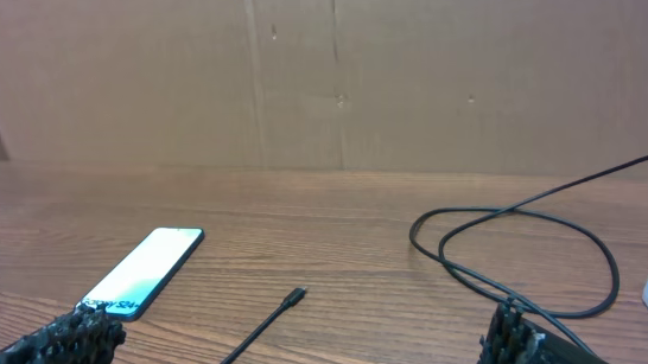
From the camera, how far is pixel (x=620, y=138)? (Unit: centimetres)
53.4 cm

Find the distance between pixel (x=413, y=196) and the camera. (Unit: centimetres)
55.4 cm

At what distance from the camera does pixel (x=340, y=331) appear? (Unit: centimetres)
33.4 cm

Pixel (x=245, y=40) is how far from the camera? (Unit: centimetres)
62.0 cm

